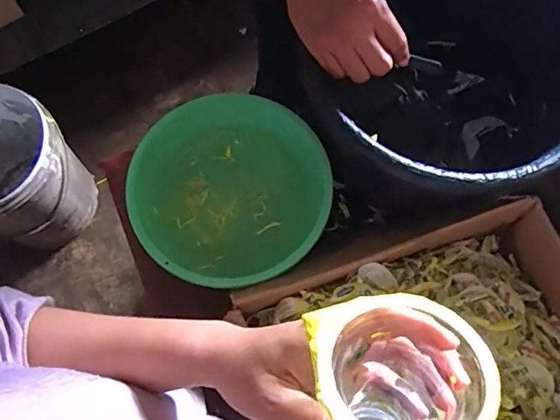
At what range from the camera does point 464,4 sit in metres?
0.562

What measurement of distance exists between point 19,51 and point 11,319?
1.181 meters

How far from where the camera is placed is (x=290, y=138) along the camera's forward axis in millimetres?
629

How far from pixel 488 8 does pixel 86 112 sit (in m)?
1.274

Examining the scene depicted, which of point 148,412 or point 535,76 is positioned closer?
point 148,412

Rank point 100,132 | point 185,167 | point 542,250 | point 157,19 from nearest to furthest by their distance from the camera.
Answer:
point 542,250, point 185,167, point 157,19, point 100,132

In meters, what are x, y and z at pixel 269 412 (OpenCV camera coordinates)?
(-0.006, 0.102, 0.252)

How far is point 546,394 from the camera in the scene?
0.508m

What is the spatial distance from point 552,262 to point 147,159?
1.528ft

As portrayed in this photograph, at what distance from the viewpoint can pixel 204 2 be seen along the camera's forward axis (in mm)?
1426

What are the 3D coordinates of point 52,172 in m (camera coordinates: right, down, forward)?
(-0.486, -0.079, 1.047)

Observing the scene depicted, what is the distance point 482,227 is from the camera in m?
0.580

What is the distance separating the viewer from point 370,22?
42.7cm

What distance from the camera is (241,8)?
1462 mm

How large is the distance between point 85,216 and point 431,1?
3.401 ft

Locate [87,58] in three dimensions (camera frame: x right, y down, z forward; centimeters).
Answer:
(-55.6, -43.6, 142.0)

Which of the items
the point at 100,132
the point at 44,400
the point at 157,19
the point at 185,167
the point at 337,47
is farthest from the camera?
the point at 100,132

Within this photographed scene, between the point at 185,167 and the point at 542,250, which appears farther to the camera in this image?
the point at 185,167

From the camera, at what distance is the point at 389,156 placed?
43.7 cm

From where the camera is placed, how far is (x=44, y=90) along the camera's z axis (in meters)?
1.411

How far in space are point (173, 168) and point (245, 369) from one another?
39.2 cm

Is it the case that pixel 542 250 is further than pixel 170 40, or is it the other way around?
pixel 170 40

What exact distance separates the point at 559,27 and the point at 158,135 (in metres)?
0.448
